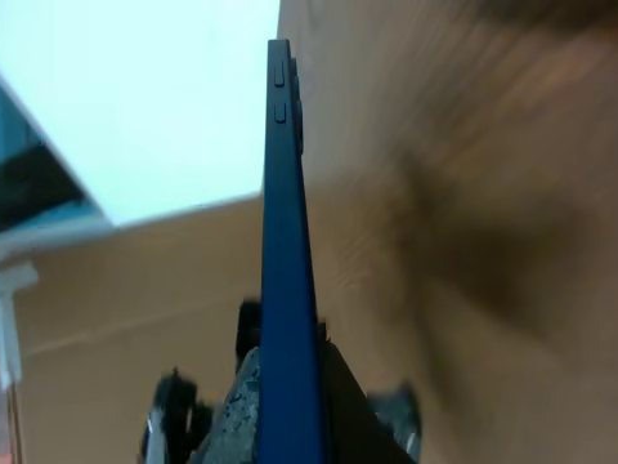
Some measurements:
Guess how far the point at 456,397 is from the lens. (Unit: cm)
33.4 cm or so.
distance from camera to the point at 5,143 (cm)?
Its depth is about 63.3 cm.
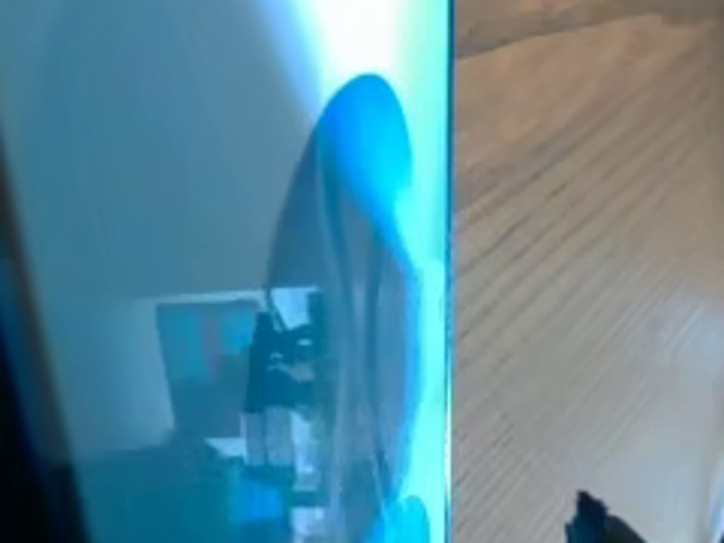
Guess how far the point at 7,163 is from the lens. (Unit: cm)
6.0 cm or so.
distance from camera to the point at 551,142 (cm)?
Its depth is about 14.9 cm.
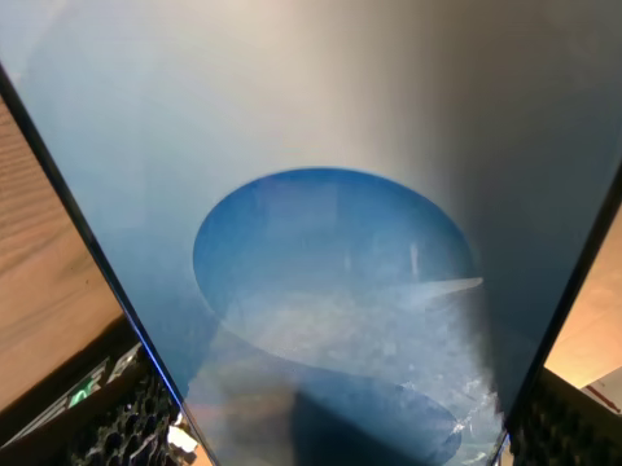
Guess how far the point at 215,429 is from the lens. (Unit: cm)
9.6 cm or so.
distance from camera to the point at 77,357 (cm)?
Its depth is about 38.4 cm.
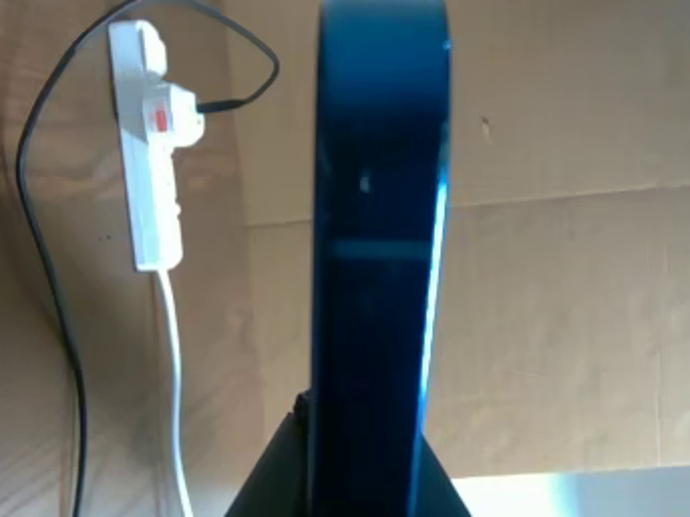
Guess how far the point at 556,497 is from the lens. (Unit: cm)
266.0 cm or so.
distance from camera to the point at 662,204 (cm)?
Its depth is about 89.8 cm.
